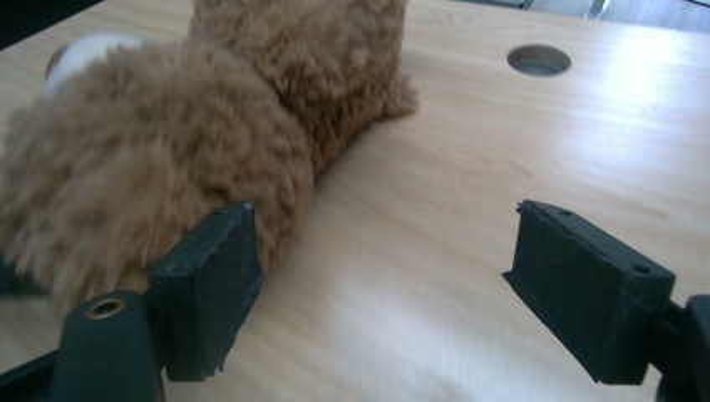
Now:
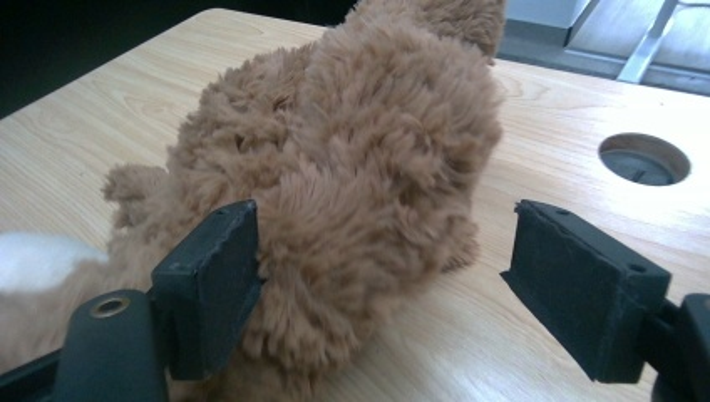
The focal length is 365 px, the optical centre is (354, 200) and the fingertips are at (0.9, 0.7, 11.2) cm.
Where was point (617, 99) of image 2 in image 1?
[524, 23]
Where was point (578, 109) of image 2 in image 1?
[494, 30]
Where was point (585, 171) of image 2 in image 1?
[495, 70]
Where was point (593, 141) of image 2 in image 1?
[503, 51]
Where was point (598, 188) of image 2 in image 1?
[505, 81]
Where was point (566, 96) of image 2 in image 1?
[486, 22]
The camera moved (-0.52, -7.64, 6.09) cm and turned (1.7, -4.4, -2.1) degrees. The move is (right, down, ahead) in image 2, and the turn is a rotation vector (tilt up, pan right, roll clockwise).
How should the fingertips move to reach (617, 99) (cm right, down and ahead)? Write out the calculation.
In image 1: (524, 23)
Lens distortion: small
Corrected for the turn = (524, 23) rotated by (-1.7, 4.4, 2.1) degrees = (563, 36)
Disparity in y = 36 - 99 = -63 px
Pixels from centre = 36 - 200 = -164 px
Depth = (focal length * move down - pixels from centre * move ahead) / disparity = (365 * (-7.64) - (-164) * 6.09) / (-63) = (-2788.6 - (-998.76)) / (-63) = -1789.84 / (-63) = 28.4 cm
Right of the camera ≈ 20.7 cm
Down from the camera ≈ -7.9 cm
From the fingertips = (right, down, depth) - fingertips = (20.7, -7.9, 28.4) - (0.9, 0.7, 11.2) = (19.8, -8.6, 17.2) cm
Between the fingers? no
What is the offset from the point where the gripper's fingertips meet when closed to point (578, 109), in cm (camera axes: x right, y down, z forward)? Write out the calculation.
In image 1: (494, 30)
Lens distortion: small
Corrected for the turn = (494, 30) rotated by (-1.7, 4.4, 2.1) degrees = (531, 43)
Disparity in y = 43 - 109 = -66 px
Pixels from centre = 43 - 200 = -157 px
Depth = (focal length * move down - pixels from centre * move ahead) / disparity = (365 * (-7.64) - (-157) * 6.09) / (-66) = (-2788.6 - (-956.13)) / (-66) = -1832.47 / (-66) = 27.8 cm
Right of the camera ≈ 17.3 cm
Down from the camera ≈ -7.0 cm
From the fingertips = (right, down, depth) - fingertips = (17.3, -7.0, 27.8) - (0.9, 0.7, 11.2) = (16.4, -7.7, 16.6) cm
Between the fingers? no
